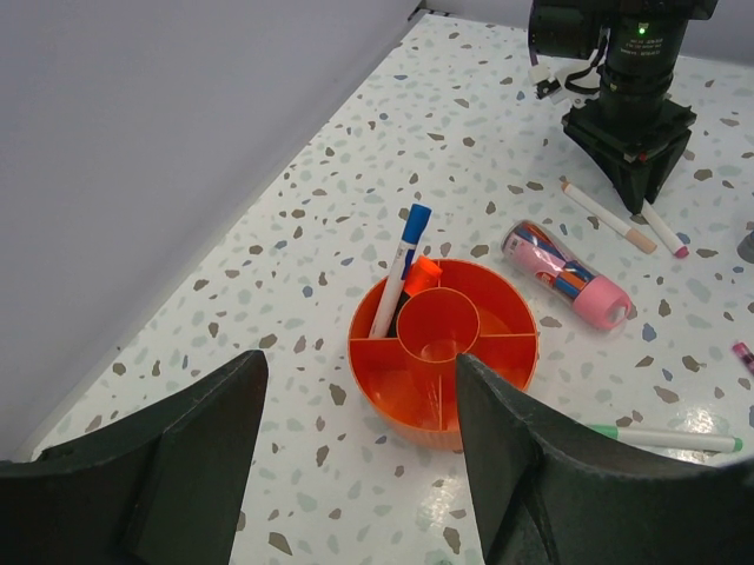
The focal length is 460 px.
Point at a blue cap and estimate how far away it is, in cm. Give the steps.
Position in the image: (420, 214)
Endpoints: (410, 242), (422, 206)
Size in the image = √((422 − 410)² + (242 − 206)²) = 38 px
Physical size ≈ 3.0 cm
Distance from the camera = focal length × physical size ÷ size in the image = 460 × 3.0 ÷ 38 = 36.3 cm
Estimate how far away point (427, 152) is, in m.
0.602
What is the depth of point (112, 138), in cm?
46.2
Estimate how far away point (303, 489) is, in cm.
41.1
